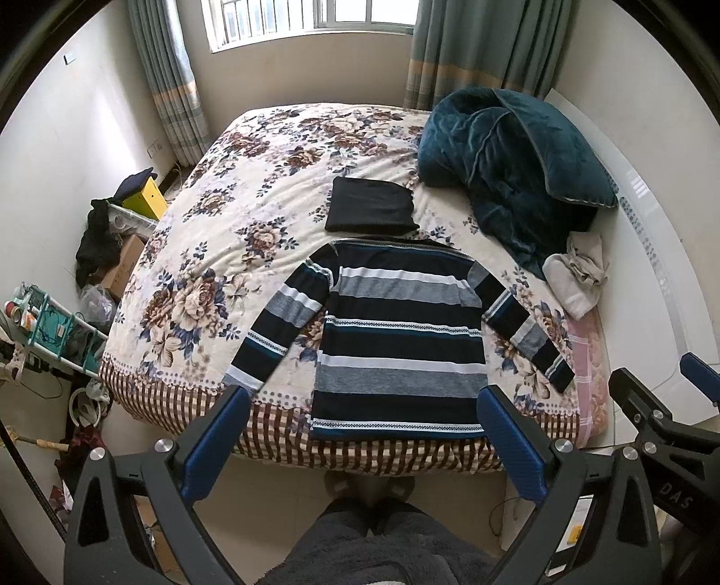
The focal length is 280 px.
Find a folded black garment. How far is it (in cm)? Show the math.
Position in the image: (370, 212)
Opposite edges: (329, 204), (413, 209)
Size in the image = √((413 − 329)² + (209 − 204)²) = 84 px
Actual size ≈ 29.9 cm
Distance from the camera = focal length × actual size / size in the image = 280 × 29.9 / 84 = 99.7 cm
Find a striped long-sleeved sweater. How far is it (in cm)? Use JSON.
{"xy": [398, 338], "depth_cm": 73.1}
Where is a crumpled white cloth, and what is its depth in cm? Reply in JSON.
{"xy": [578, 275], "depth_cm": 79.0}
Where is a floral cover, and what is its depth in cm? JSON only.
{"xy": [203, 288], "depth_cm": 79.0}
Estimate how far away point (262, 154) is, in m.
1.127
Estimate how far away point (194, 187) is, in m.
1.051
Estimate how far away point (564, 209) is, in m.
0.852
